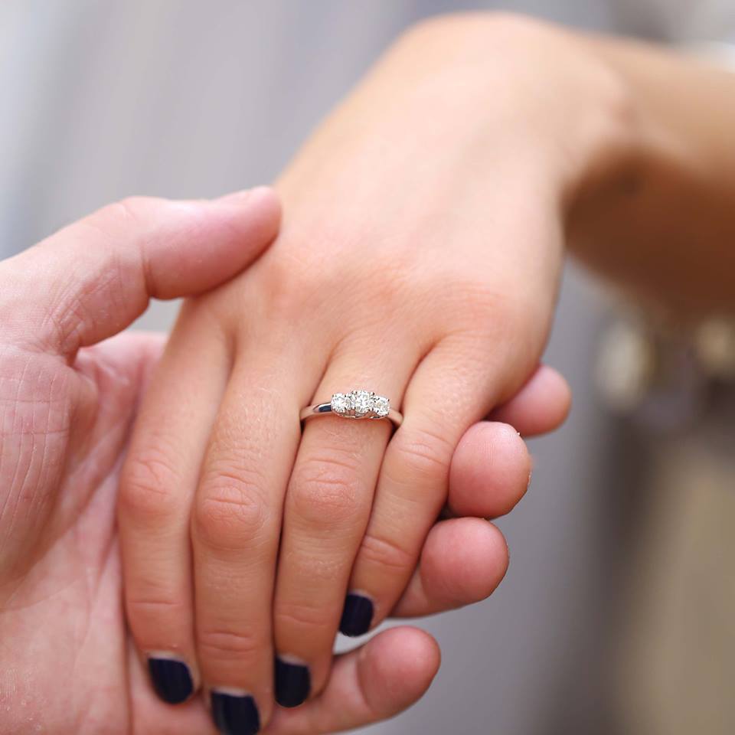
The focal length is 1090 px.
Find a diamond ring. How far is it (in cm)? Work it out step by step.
Location: (355, 407)
Endpoints: (302, 409), (400, 413)
Apparent size = √((400 - 302)² + (413 - 409)²) = 98 px
True size ≈ 1.9 cm
Distance = focal length · true size / apparent size = 1090 · 1.9 / 98 = 21.1 cm
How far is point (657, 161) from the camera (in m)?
0.290
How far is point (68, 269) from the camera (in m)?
0.221
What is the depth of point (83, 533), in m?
0.235
